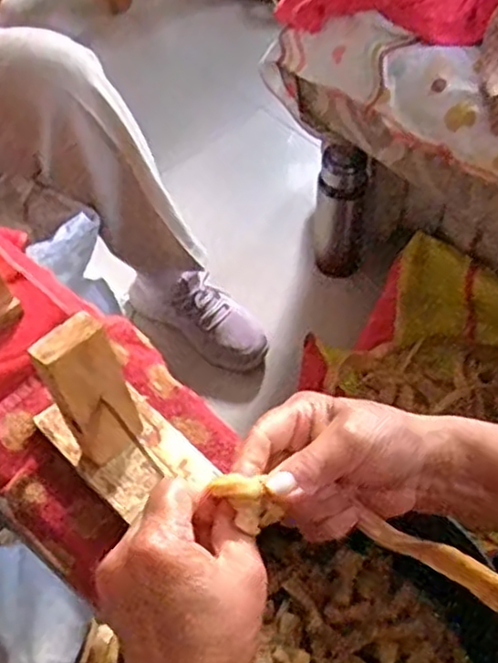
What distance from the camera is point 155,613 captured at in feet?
1.026

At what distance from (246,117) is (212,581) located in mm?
1375

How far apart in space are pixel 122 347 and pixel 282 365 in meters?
0.502

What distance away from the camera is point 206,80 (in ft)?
5.091

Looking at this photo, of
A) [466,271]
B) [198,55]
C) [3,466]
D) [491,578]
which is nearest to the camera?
[491,578]

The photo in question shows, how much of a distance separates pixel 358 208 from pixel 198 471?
61.8 cm

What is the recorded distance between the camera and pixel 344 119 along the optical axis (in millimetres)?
931

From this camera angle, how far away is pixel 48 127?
2.512 feet

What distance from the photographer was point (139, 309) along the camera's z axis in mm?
1132

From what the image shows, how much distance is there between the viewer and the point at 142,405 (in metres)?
0.538

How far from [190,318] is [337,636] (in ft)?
1.781

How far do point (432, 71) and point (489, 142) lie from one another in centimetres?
11.5

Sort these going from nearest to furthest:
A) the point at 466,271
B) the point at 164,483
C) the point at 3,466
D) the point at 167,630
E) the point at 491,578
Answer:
the point at 167,630 < the point at 164,483 < the point at 491,578 < the point at 3,466 < the point at 466,271

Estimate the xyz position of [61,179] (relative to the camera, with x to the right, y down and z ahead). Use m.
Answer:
(-0.204, -0.164, 0.811)

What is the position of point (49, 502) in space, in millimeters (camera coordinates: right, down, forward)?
(-144, 125, 515)

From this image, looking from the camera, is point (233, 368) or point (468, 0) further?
point (233, 368)

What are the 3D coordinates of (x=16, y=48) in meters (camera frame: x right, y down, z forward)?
(-0.227, -0.276, 0.747)

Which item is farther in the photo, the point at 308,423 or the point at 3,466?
the point at 3,466

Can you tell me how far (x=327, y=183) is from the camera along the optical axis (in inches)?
40.00

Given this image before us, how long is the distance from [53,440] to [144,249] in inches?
16.47

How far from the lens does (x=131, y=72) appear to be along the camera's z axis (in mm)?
1622

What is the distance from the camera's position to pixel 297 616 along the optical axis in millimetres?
626

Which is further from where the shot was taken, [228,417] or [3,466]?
[228,417]
